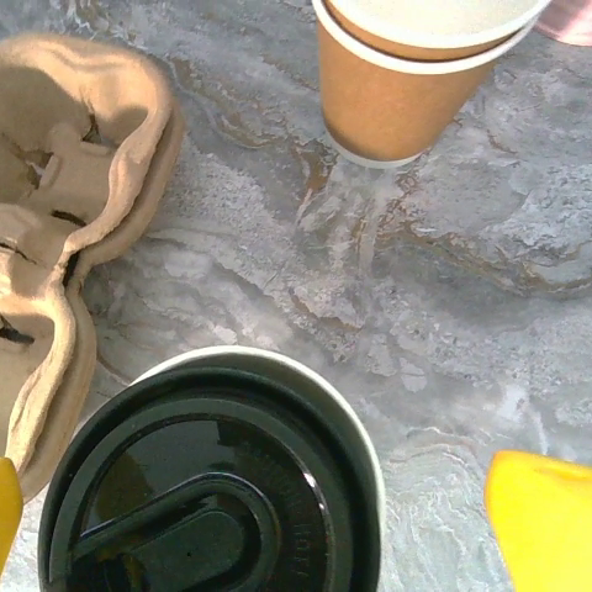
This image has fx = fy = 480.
is the gripper right of the brown pulp cup tray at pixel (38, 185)
Reply YES or NO.
Answer: YES.
gripper-frame offset to the takeout coffee in cm?
Answer: About 1.0 cm left, 2.0 cm down and 1.4 cm forward.
Along the direction of approach, how far does the brown pulp cup tray lie ahead of the tips in cm?
Answer: Approx. 18.7 cm.
Up or down, going by the wrist camera, to point the end effector at the brown pulp cup tray?
Answer: Move up in the image.
